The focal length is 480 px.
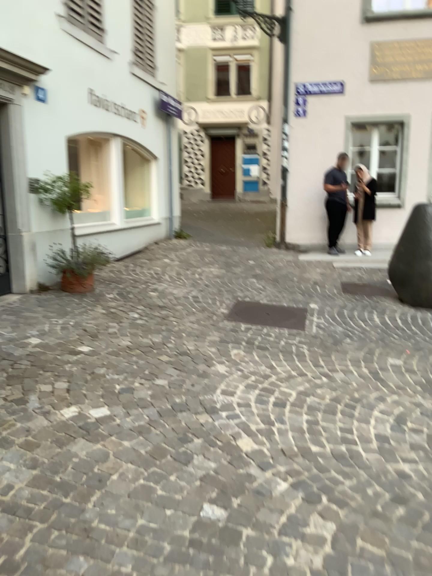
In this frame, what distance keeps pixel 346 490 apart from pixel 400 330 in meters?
2.93

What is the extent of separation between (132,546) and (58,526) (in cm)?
32

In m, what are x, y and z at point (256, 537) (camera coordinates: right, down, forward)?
(0.16, 1.03, 1.94)

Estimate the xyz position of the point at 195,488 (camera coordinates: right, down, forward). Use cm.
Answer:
(-10, 94, 220)

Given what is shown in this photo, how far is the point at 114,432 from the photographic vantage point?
2.59 m

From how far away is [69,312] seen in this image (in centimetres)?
472

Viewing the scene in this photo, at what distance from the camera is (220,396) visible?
3158 mm

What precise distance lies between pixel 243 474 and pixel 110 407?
0.94 metres

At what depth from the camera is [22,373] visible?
321cm

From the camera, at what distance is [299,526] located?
203 cm

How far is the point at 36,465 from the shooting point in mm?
2252

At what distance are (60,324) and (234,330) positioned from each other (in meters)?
1.61

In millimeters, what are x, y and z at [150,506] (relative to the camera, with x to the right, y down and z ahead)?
(-286, 952, 2057)

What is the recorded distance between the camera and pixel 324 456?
8.48ft

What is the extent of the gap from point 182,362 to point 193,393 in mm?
556

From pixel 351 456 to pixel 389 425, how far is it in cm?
54

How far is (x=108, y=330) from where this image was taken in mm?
4258

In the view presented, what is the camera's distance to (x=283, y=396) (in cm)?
325
